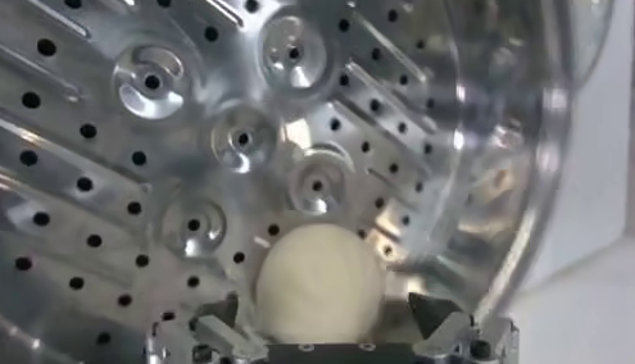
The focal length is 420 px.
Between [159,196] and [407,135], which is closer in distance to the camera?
[159,196]

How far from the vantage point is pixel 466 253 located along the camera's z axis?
0.25 m

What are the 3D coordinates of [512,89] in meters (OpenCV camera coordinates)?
(0.106, -0.050, 0.235)

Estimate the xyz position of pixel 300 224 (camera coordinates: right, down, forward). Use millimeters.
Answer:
(-10, 25, 243)

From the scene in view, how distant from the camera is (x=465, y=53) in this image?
0.25 meters

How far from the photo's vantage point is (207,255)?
0.23 meters

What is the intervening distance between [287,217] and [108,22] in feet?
0.42

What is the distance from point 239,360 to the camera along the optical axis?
14.5 cm

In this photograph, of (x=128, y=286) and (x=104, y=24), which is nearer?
(x=104, y=24)

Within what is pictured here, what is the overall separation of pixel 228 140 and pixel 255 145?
0.01m

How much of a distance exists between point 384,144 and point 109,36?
0.15 m

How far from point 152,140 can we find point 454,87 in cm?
17.6

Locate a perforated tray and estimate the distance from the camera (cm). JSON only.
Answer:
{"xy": [152, 118], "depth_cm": 20.1}

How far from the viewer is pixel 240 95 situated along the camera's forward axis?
0.22 metres

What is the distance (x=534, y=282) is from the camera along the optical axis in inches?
22.85

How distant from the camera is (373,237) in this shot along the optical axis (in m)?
0.27

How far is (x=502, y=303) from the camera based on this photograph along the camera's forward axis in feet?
0.81

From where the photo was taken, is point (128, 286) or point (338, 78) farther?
point (338, 78)
